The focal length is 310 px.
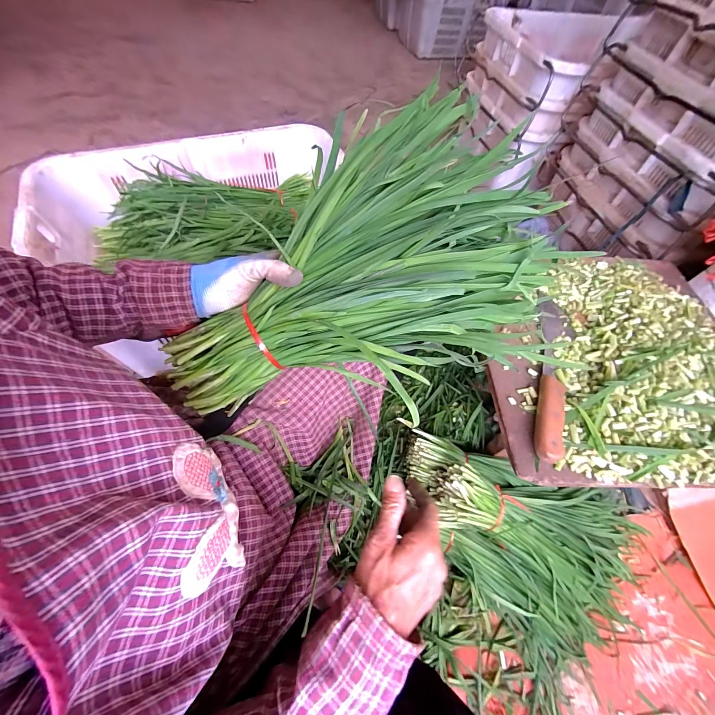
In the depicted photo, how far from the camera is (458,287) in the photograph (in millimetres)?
308

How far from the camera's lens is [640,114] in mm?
661

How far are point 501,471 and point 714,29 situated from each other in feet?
2.818

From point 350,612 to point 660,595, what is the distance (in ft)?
2.569

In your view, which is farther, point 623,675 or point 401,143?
point 623,675

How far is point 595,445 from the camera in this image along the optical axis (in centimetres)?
37.6

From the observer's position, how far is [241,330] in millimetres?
333

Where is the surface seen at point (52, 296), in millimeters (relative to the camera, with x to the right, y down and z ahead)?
(-300, -60, 301)

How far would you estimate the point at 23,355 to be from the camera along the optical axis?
0.182m

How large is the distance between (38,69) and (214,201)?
144.9cm

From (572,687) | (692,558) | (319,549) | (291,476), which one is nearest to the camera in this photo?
(319,549)

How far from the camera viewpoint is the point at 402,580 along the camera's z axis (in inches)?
9.20

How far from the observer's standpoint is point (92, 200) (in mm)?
667

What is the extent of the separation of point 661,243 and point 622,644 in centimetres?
80.8

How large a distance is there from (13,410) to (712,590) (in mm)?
1097

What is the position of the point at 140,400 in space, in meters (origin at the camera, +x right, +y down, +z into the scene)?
(-0.168, 0.033, 0.236)

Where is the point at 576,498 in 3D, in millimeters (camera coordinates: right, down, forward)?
(438, 281, 609)

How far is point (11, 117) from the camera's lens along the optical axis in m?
1.154

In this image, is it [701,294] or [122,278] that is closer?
[122,278]

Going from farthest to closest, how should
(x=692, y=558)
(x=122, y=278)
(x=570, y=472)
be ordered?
(x=692, y=558)
(x=570, y=472)
(x=122, y=278)

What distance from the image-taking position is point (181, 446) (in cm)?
24.4

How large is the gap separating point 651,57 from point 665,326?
0.641 m
